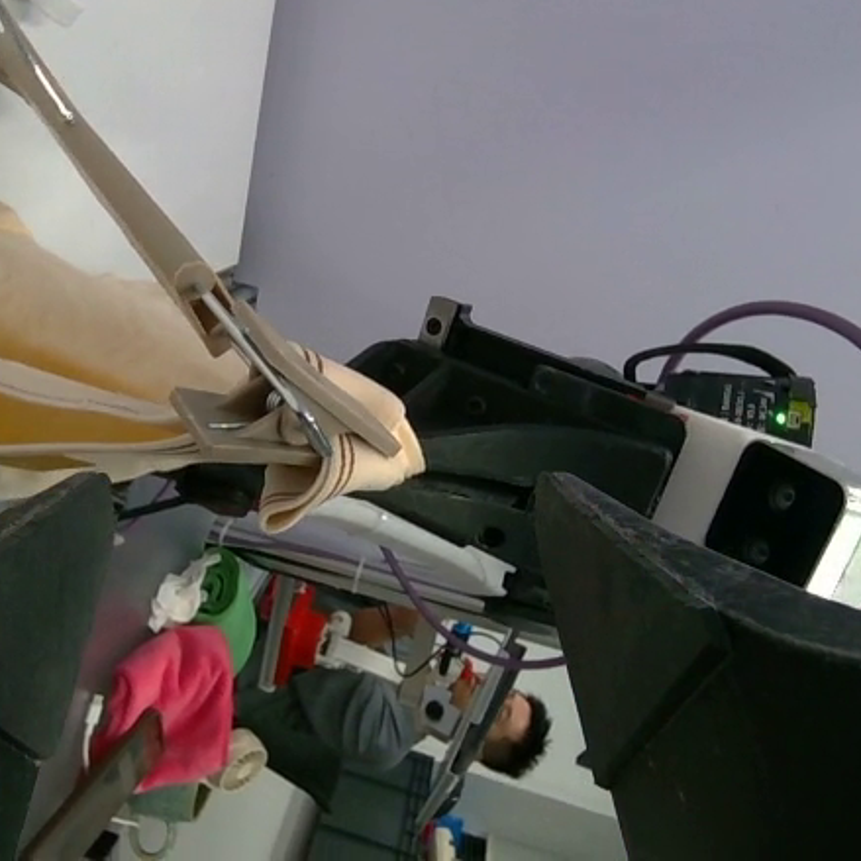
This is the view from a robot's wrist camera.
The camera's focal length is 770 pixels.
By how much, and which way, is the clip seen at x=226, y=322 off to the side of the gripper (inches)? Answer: 0.8 in to the left.
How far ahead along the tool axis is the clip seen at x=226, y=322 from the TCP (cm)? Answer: 3.1 cm.
